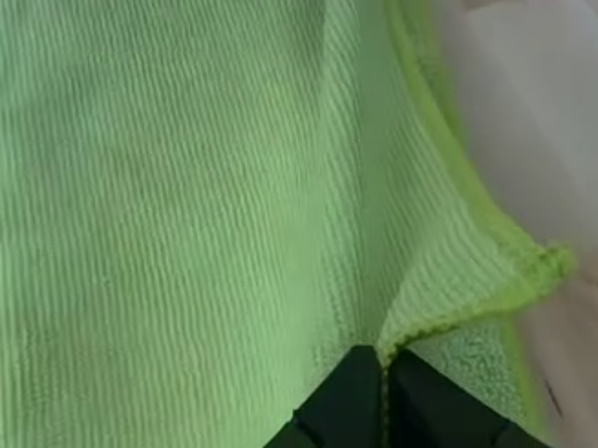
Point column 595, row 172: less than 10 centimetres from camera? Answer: No
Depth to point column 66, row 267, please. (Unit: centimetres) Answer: Looks like 16.0 centimetres.
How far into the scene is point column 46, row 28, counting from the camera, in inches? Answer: Maybe 7.5 inches.
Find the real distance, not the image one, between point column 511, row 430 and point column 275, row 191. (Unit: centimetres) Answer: approx 10.7 centimetres
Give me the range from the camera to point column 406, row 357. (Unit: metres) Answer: 0.098 metres or so.
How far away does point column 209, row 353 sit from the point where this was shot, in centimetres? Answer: Around 15.0 centimetres.
